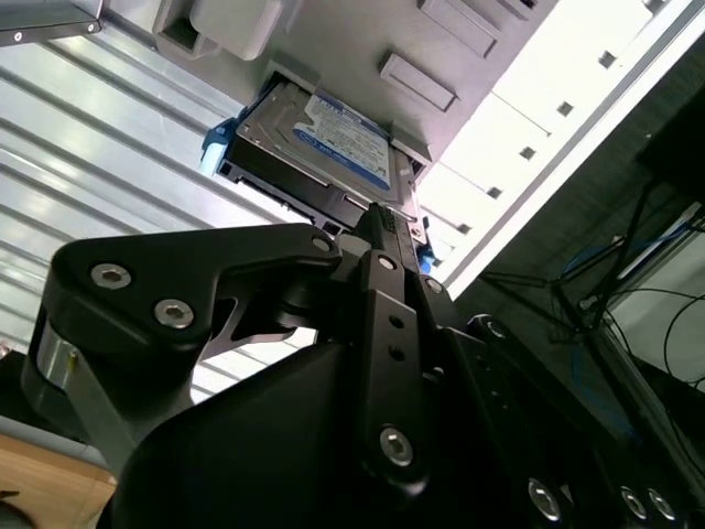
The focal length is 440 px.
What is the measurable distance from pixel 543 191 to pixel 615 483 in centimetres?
31.1

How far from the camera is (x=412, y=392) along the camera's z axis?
0.077m

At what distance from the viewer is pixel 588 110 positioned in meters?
0.320

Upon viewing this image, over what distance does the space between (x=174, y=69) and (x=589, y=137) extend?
1.029 ft

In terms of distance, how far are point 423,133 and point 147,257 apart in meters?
0.276

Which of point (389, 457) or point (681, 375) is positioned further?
point (681, 375)

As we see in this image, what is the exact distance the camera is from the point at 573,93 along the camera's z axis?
0.314 meters

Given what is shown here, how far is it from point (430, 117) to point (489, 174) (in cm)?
7.2

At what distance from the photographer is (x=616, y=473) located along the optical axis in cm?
8.3

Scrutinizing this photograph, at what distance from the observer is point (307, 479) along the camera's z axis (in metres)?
0.061

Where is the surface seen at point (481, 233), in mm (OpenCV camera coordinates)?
(114, -25, 379)

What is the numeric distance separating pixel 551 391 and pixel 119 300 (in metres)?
0.094

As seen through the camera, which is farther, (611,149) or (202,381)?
(611,149)

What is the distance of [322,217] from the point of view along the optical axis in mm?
203

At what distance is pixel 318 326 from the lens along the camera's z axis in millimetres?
112

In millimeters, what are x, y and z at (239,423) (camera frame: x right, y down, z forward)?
(-16, 24, 64)

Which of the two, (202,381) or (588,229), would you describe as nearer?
(202,381)

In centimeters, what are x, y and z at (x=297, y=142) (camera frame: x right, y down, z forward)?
(-2.5, -5.7, 20.7)

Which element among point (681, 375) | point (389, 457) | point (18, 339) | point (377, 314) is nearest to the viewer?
point (389, 457)

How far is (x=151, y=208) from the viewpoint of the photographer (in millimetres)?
375

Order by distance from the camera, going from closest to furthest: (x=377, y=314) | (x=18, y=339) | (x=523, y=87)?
(x=377, y=314) < (x=523, y=87) < (x=18, y=339)

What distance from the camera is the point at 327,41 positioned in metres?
0.294

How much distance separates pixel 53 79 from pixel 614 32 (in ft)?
1.317
